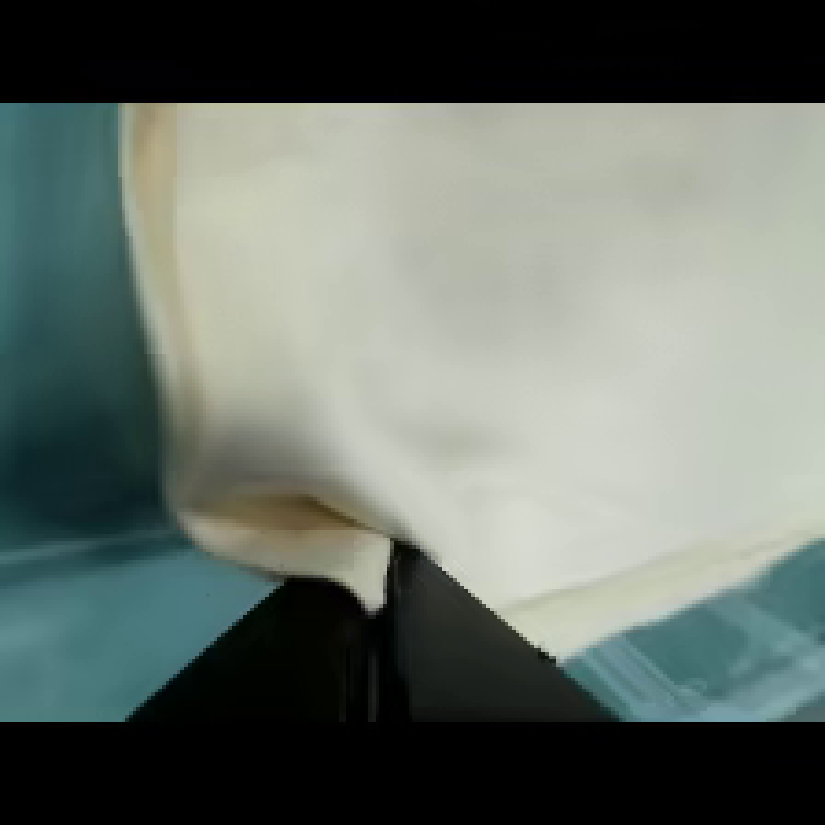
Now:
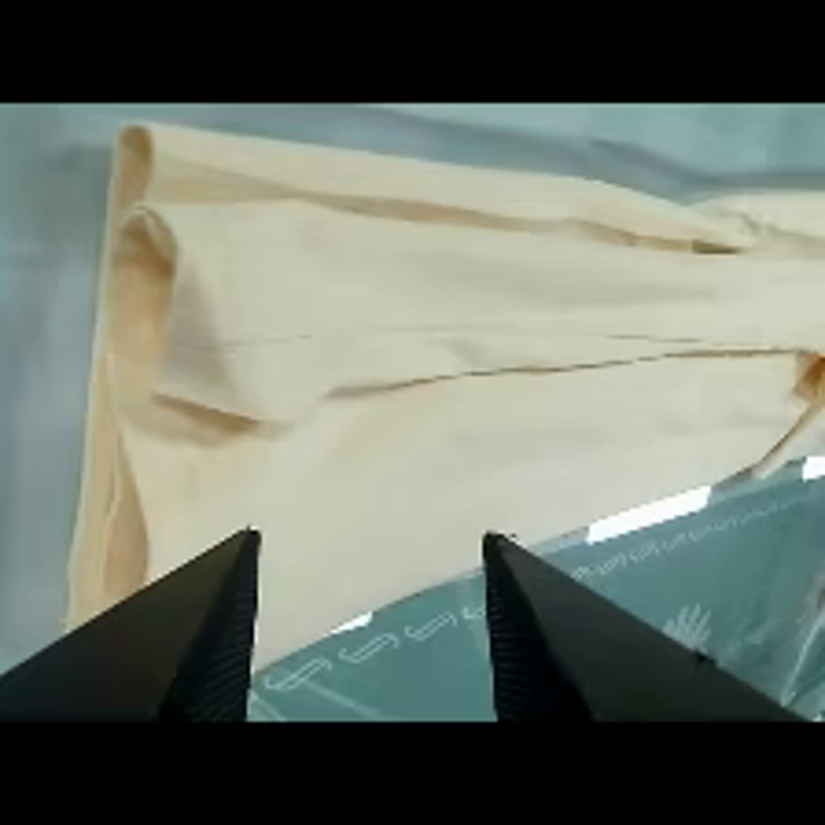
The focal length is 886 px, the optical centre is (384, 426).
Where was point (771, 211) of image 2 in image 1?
out of view
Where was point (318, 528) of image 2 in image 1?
out of view
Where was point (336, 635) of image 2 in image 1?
out of view
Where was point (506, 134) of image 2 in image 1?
out of view
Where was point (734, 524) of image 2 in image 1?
out of view
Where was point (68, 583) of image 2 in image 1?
out of view
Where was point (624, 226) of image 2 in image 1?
out of view
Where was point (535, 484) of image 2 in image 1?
out of view
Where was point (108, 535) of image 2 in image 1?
out of view
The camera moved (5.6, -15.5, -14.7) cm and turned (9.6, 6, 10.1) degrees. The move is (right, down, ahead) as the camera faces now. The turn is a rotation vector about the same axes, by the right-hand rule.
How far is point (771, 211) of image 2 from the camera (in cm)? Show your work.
Match in image 1: out of view, so can't triangulate
Depth by eye ≈ 44.0 cm
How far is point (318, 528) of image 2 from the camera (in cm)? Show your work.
Match in image 1: out of view, so can't triangulate
Depth by eye ≈ 28.8 cm
